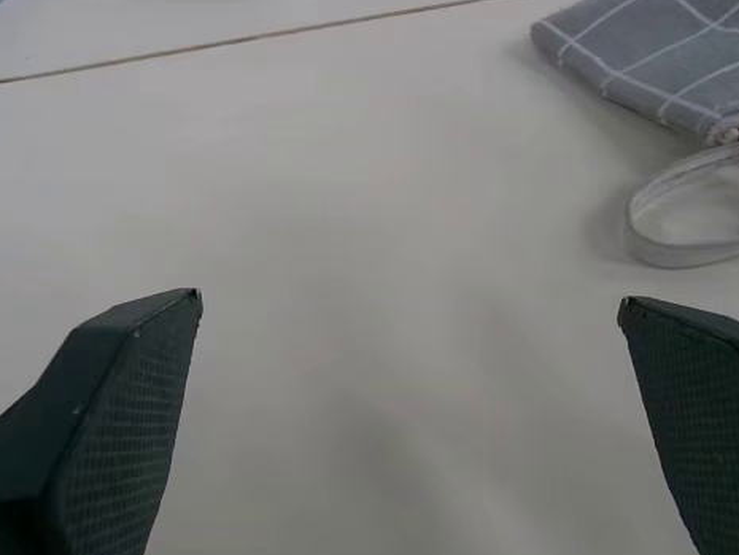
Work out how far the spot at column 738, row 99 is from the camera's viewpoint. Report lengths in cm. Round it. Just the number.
19

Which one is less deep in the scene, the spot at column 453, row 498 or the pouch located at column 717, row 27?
spot at column 453, row 498

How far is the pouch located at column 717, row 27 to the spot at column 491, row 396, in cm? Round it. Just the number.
17

